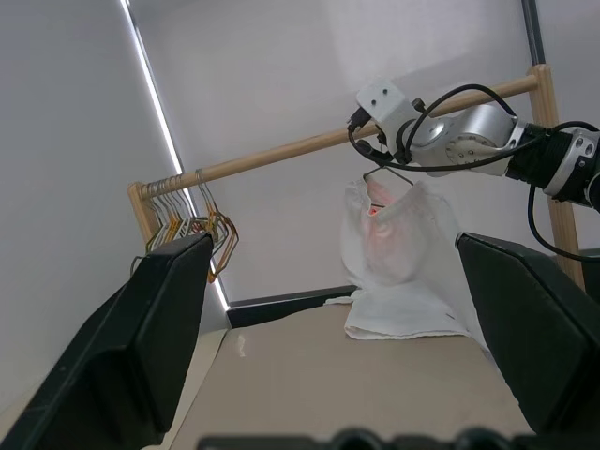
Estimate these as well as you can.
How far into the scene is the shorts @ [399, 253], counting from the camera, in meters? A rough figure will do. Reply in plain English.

Along the camera's viewing axis, the shorts @ [399, 253] is 0.71 meters out.

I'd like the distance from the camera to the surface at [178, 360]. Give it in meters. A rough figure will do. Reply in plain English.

The surface at [178, 360] lies at roughly 0.08 meters from the camera.

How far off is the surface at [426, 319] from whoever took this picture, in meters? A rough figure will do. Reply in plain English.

The distance from the camera to the surface at [426, 319] is 0.57 meters.

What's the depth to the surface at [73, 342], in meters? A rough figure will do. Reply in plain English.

The depth of the surface at [73, 342] is 0.06 meters.

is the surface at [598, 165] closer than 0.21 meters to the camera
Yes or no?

no

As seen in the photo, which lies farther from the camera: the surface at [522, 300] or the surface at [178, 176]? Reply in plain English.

As for the surface at [522, 300] and the surface at [178, 176], the farther away is the surface at [178, 176].

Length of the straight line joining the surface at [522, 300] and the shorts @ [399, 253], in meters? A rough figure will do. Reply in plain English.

The surface at [522, 300] and the shorts @ [399, 253] sit about 0.65 meters from each other.

